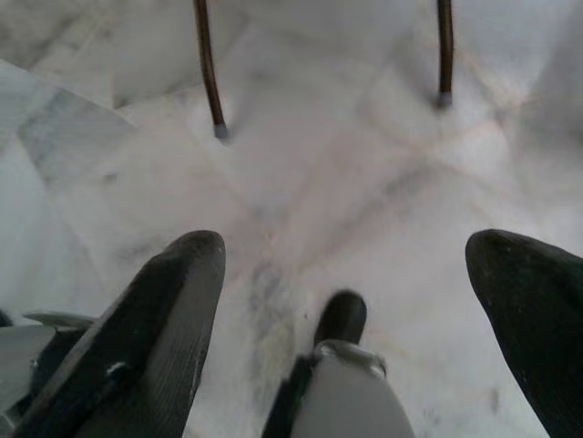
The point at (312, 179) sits 26.4 inches from the camera.
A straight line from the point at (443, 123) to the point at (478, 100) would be 2.8 inches long.
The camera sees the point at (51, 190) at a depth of 32.0 inches.
